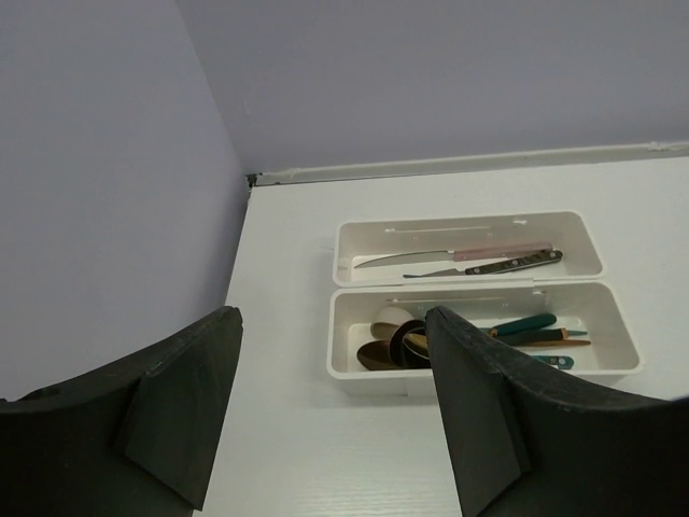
The distance between the camera and the surface at x=468, y=228 comes out to 485 mm.
The surface at x=477, y=473 sits 95 mm from the camera.
The 3D distance between the surface at x=477, y=473 and the surface at x=651, y=279 comes to 481 mm.
The z-distance from the camera to the surface at x=429, y=163 is 650 mm.
Taking depth into account, the surface at x=429, y=163 and the surface at x=468, y=228 are 201 mm apart.
Between the surface at x=198, y=353 and the surface at x=623, y=130, the greater distance from the camera belongs to the surface at x=623, y=130.
Seen from the camera, the surface at x=651, y=279 lies at a depth of 463 mm.
The surface at x=416, y=176 sits 619 mm from the camera.
